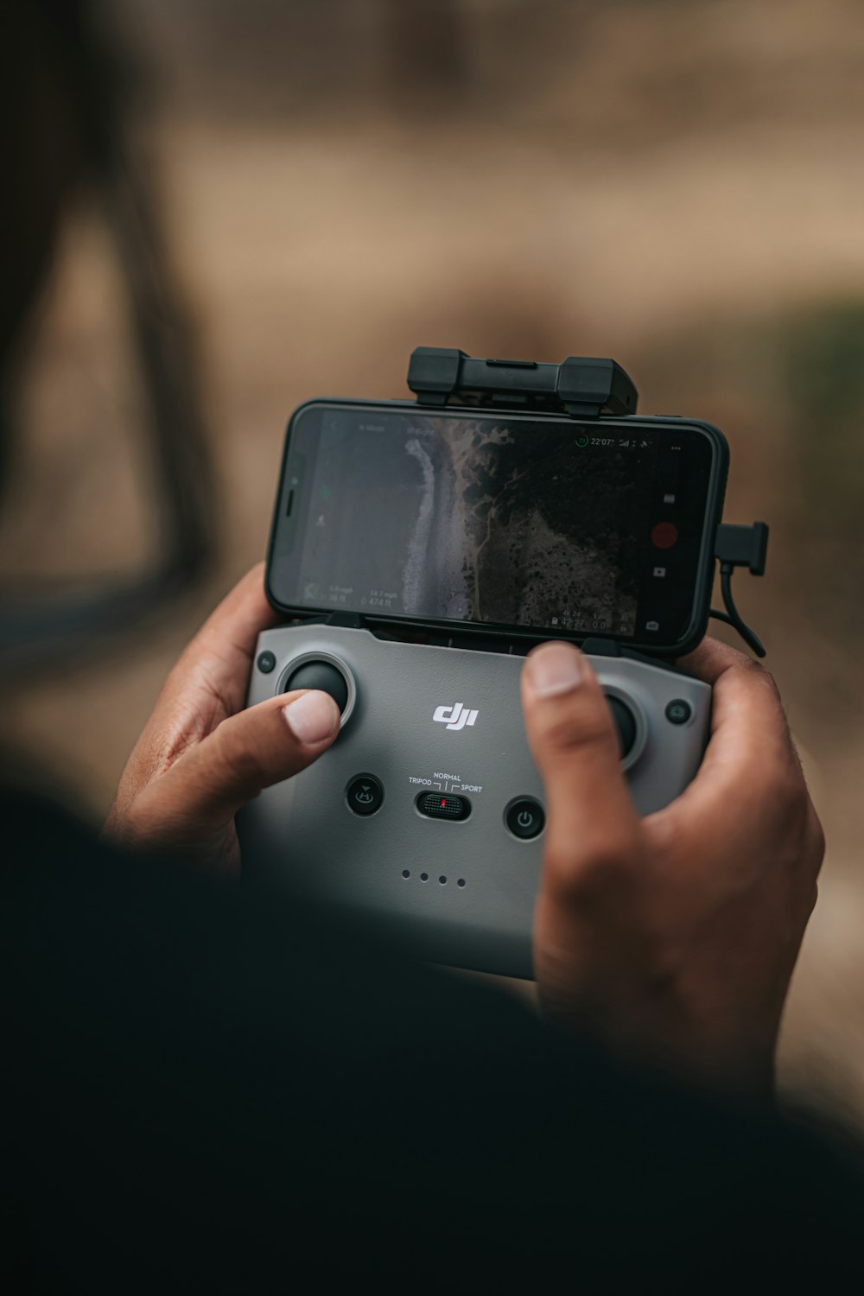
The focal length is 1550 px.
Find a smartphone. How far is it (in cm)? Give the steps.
Pixel: (500, 520)
Endpoints: (279, 508), (714, 536)
Span in pixels = sqrt((714 - 279)**2 + (536 - 508)**2) = 436 px
Actual span ~ 14.7 cm
Distance = focal length * actual span / span in pixels = 1550 * 14.7 / 436 = 52.3 cm
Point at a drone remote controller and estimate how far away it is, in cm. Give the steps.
Pixel: (443, 785)
Endpoints: (241, 816), (703, 743)
Span in pixels = sqrt((703 - 241)**2 + (816 - 743)**2) = 468 px
Actual span ~ 15.3 cm
Distance = focal length * actual span / span in pixels = 1550 * 15.3 / 468 = 50.7 cm
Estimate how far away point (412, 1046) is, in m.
0.292
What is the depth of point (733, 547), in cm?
50.2
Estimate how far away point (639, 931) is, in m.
0.436
